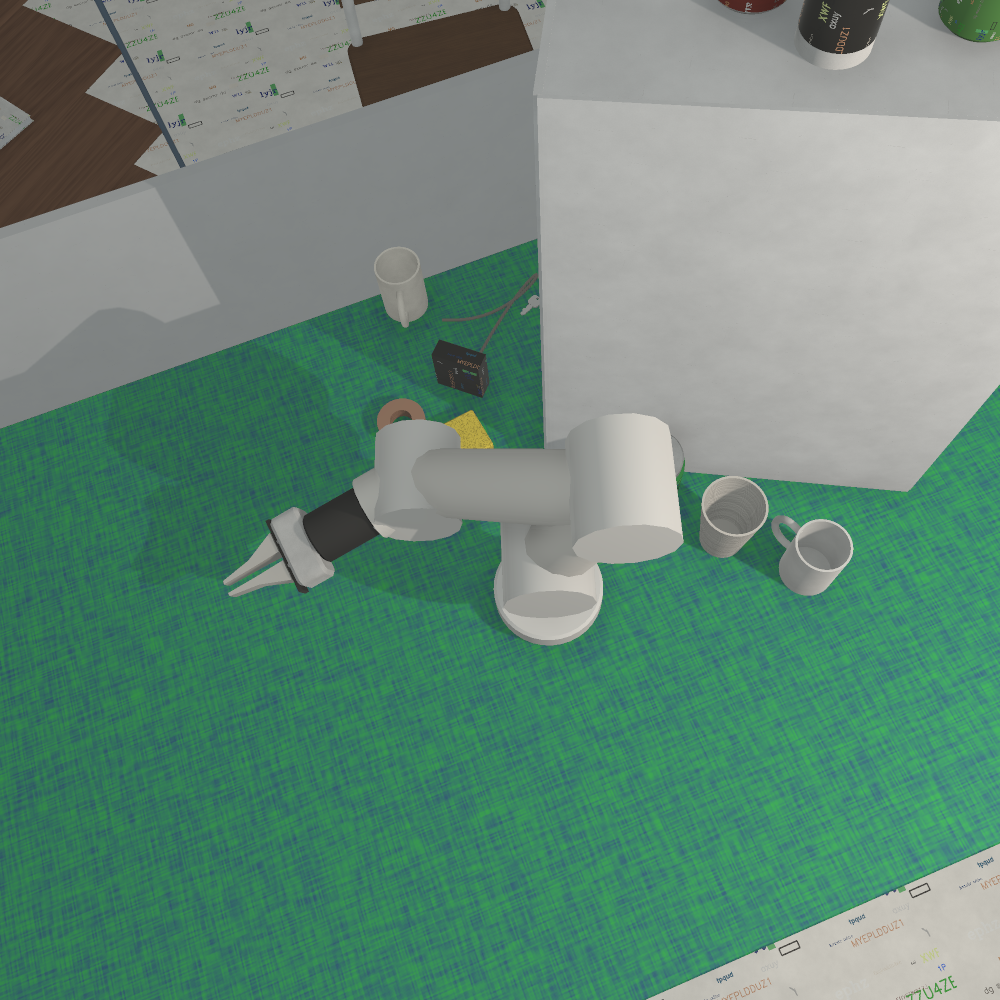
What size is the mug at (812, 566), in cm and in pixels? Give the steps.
Real size ≈ 9.9 cm
Edge pixels: (812, 520), (812, 594)
Size in pixels = 594 − 520 = 74 px
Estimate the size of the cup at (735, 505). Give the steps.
Real size ≈ 10.7 cm
Edge pixels: (700, 542), (756, 484)
Size in pixels = √((756 − 700)² + (542 − 484)²) = 81 px
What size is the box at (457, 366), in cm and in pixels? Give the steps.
Real size ≈ 8.4 cm
Edge pixels: (432, 358), (488, 377)
Size in pixels = √((488 − 432)² + (377 − 358)²) = 59 px
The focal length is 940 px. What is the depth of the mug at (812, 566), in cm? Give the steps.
Depth = focal length × real size ÷ size in pixels = 940 × 9.9 ÷ 74 = 125.8 cm
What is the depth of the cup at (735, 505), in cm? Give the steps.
Depth = focal length × real size ÷ size in pixels = 940 × 10.7 ÷ 81 = 124.2 cm
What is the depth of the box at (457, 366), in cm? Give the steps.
Depth = focal length × real size ÷ size in pixels = 940 × 8.4 ÷ 59 = 133.8 cm
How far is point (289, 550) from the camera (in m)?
1.176
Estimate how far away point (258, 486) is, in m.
1.356
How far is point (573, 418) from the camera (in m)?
1.224
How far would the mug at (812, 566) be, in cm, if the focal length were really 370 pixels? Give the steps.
Depth = focal length × real size ÷ size in pixels = 370 × 9.9 ÷ 74 = 49.5 cm
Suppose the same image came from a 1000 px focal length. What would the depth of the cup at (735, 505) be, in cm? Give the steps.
Depth = focal length × real size ÷ size in pixels = 1000 × 10.7 ÷ 81 = 132.1 cm
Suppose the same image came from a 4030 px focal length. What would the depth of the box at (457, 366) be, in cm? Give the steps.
Depth = focal length × real size ÷ size in pixels = 4030 × 8.4 ÷ 59 = 573.8 cm
